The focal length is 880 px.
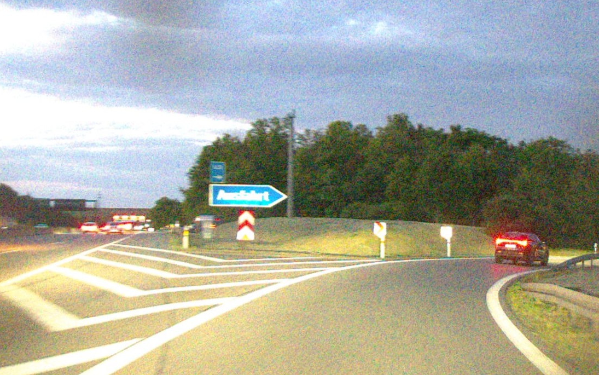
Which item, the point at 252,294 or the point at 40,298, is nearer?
the point at 40,298

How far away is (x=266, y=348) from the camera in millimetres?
10376

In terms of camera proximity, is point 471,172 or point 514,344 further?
point 471,172

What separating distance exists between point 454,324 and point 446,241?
145 feet

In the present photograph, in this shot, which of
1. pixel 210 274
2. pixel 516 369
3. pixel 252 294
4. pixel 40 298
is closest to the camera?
pixel 516 369

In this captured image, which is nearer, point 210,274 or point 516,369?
point 516,369

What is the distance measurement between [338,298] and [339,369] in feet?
28.0

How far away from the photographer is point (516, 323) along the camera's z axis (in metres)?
14.9

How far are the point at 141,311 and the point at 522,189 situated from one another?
67.6 meters

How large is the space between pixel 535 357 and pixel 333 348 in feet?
8.01

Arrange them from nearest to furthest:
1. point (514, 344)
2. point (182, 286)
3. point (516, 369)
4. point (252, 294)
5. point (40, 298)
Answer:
point (516, 369)
point (514, 344)
point (40, 298)
point (252, 294)
point (182, 286)

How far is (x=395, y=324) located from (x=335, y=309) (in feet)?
6.66

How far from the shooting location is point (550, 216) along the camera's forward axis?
2756 inches

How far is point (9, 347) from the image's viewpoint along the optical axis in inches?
405

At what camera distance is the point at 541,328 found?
46.0 ft

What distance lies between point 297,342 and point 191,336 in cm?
132

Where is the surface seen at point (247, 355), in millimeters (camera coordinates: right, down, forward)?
(-580, 1785, 9820)

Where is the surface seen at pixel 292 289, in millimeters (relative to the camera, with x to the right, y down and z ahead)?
(-154, 2115, 19192)

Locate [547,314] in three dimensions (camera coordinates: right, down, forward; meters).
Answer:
(4.71, 2.29, 16.50)

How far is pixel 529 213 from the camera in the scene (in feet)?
225

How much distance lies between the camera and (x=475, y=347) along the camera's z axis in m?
11.3

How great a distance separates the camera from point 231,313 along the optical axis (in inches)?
546

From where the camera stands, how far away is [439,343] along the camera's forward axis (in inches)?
455
